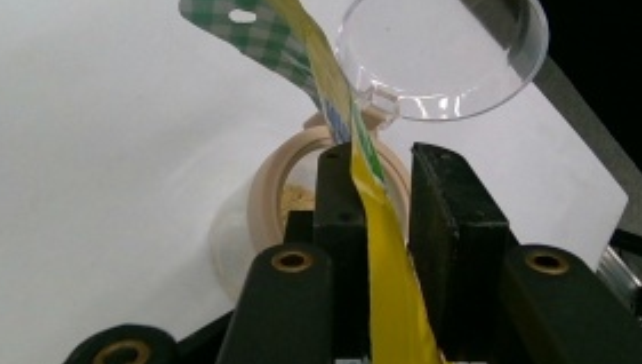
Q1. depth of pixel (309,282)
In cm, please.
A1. 7.1 centimeters

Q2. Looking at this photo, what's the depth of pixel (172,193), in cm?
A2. 27.6 centimeters

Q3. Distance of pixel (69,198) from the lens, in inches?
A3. 10.0 inches

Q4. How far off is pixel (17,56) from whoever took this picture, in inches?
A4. 10.3 inches

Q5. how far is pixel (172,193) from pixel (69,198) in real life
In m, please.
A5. 0.051 meters

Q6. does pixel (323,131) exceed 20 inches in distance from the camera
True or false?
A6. false

